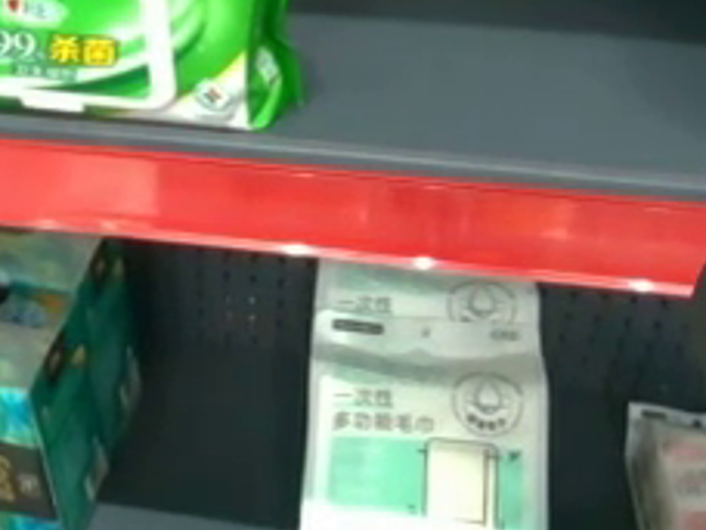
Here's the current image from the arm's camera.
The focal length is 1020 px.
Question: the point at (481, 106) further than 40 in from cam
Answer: no

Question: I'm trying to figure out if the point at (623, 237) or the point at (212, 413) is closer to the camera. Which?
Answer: point at (623, 237)

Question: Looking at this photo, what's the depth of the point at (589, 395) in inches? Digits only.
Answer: 33.1

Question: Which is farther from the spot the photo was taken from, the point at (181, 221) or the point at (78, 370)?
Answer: point at (78, 370)

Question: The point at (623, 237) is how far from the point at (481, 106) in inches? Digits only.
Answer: 3.5

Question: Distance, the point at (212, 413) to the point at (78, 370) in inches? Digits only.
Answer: 6.5

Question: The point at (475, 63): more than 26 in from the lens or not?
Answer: no

